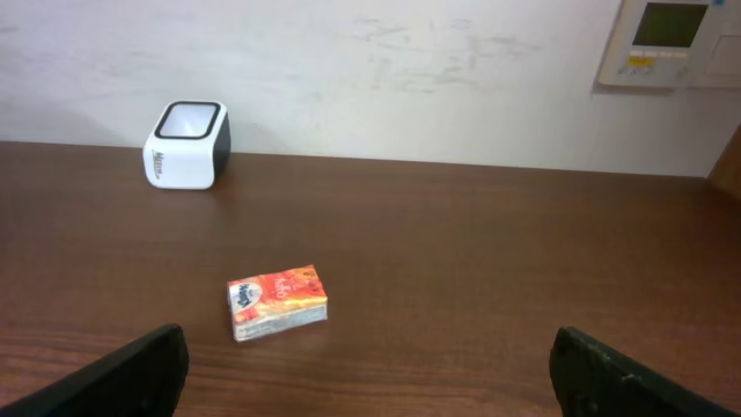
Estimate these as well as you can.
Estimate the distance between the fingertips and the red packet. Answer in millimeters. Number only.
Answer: 219
